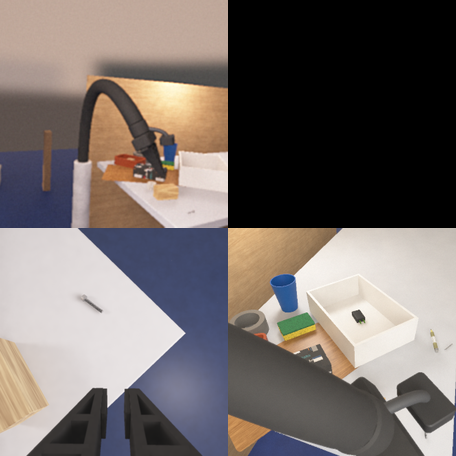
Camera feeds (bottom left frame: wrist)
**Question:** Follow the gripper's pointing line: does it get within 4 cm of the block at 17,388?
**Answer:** No.

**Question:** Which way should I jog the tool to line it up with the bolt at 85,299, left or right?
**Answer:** Left.

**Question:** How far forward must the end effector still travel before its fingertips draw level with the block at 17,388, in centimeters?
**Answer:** Roughly 6.8 cm.

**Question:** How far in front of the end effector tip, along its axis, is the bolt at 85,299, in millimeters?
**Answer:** Roughly 147 mm.

